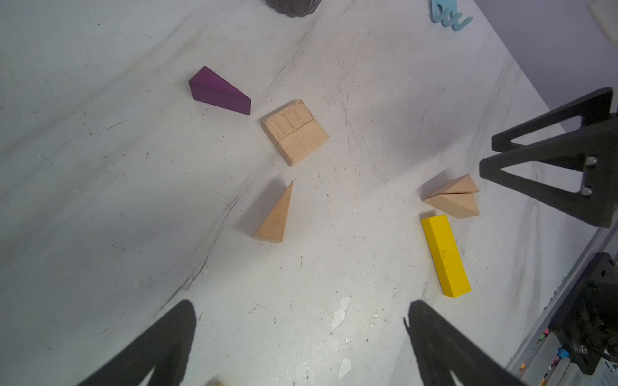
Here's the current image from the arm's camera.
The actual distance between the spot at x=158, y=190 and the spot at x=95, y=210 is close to 5.0 centimeters.
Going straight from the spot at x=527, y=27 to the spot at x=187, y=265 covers 75.0 centimeters.
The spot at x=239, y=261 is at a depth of 21.1 centimeters.
